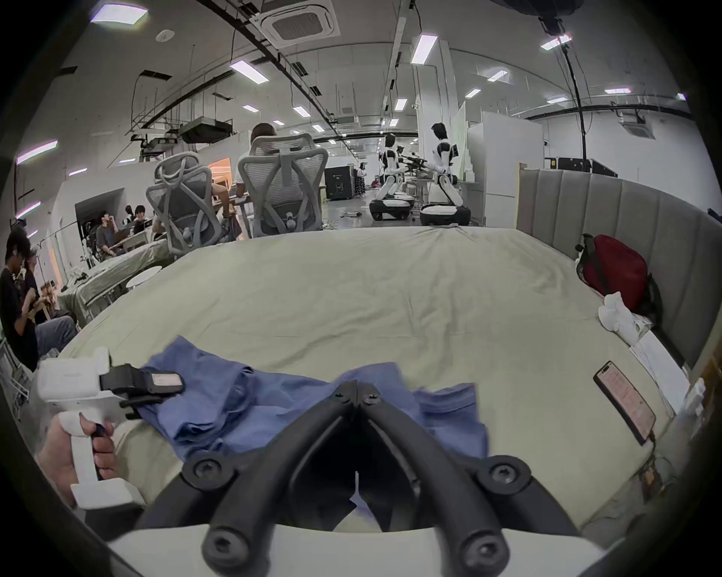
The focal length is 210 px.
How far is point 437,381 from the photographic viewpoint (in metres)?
0.251

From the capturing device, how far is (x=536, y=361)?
0.245 m

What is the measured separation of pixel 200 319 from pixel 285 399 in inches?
14.17

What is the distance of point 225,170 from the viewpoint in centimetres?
539.9

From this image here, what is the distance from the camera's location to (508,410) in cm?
19.2

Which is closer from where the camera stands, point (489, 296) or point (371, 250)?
point (489, 296)

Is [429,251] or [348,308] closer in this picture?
[348,308]

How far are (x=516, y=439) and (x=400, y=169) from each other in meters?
3.654

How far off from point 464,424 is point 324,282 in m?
0.441

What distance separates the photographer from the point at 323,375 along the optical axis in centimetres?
27.4

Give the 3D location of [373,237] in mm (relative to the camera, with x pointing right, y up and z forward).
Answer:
(52, 215, 882)

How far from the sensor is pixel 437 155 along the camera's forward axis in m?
2.372

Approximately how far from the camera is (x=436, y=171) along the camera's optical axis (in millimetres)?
2432

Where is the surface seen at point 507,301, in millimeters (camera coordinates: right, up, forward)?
(314, -28, 391)

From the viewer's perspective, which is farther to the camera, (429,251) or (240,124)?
(240,124)

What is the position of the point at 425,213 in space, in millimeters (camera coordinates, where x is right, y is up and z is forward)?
(876, 1029, 2716)

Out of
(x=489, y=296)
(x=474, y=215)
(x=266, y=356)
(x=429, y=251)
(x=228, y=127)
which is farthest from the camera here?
(x=228, y=127)

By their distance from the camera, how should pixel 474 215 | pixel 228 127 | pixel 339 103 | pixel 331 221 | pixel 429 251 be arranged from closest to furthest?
pixel 429 251 → pixel 474 215 → pixel 331 221 → pixel 228 127 → pixel 339 103

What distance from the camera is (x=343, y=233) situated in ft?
3.188

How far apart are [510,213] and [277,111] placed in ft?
24.434

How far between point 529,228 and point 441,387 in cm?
104.3

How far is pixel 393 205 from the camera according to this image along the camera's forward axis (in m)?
3.462

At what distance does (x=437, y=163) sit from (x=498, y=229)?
1.990 m
